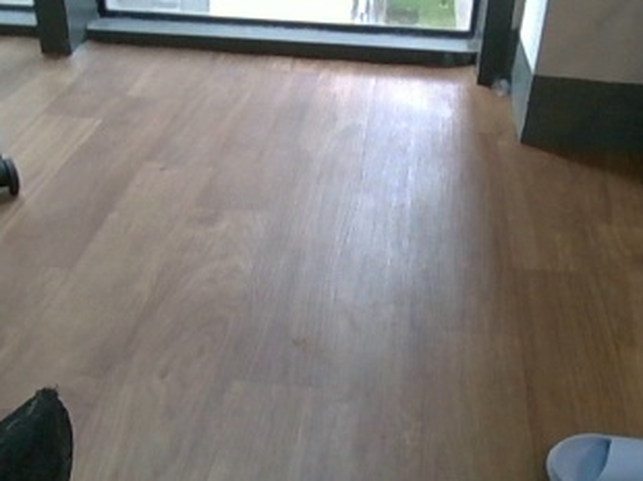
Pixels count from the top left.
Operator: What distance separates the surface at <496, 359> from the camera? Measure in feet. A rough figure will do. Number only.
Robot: 3
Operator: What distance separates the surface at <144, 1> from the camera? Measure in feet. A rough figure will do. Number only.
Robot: 6
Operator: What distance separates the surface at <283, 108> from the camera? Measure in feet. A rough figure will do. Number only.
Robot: 4
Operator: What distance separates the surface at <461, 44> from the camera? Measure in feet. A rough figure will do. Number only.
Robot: 5
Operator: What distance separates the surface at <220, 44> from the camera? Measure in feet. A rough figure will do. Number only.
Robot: 5
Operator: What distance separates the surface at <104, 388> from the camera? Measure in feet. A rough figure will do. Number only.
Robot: 3
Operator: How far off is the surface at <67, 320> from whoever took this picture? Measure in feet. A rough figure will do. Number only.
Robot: 3
